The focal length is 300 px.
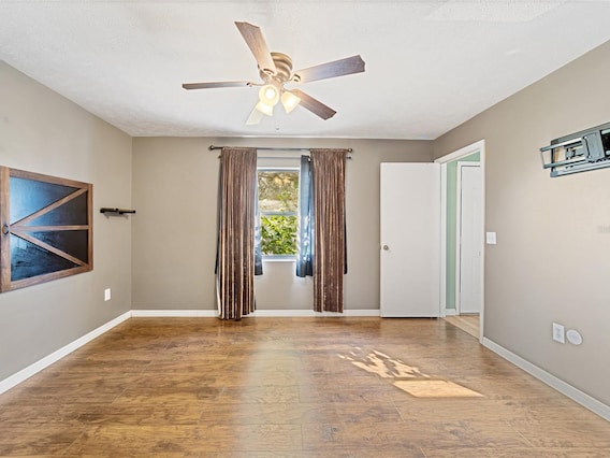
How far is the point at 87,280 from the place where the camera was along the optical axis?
10.0 ft

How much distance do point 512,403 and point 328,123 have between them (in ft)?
10.0

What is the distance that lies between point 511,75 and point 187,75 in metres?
2.58

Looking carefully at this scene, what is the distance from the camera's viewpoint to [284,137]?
399 cm

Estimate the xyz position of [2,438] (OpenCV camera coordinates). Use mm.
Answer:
(-1801, 1243, 1675)

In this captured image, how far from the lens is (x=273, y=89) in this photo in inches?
73.8

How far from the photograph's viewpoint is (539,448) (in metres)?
1.74

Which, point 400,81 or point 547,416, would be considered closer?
point 547,416

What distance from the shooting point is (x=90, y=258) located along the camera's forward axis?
3.08m

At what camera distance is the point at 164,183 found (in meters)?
3.94

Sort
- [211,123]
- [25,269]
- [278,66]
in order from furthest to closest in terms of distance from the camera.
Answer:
[211,123] → [25,269] → [278,66]

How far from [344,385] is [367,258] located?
6.76ft

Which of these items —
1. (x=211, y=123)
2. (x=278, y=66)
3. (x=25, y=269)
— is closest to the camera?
(x=278, y=66)

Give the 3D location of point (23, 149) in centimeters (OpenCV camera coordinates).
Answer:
(-227, -63, 227)

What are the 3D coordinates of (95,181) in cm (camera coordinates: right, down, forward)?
(-234, -53, 318)

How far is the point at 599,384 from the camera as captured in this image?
205cm

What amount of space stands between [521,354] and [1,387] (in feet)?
13.7

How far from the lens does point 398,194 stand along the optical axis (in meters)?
4.05

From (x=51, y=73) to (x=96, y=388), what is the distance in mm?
2505

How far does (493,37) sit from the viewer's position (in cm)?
193

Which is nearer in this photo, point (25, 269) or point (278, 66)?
point (278, 66)

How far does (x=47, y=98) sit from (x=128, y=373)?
8.21ft

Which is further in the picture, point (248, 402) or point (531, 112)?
point (531, 112)
